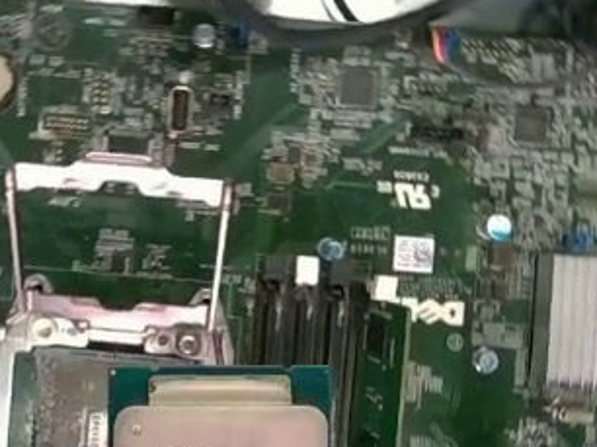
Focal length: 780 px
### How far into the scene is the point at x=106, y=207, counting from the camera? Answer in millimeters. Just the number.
247

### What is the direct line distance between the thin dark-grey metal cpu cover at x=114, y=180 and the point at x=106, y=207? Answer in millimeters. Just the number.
11

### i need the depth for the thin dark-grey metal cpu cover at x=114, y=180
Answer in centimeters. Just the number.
24.2

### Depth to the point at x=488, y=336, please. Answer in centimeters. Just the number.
26.8

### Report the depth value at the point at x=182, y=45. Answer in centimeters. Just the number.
25.1

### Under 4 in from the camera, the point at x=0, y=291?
No.

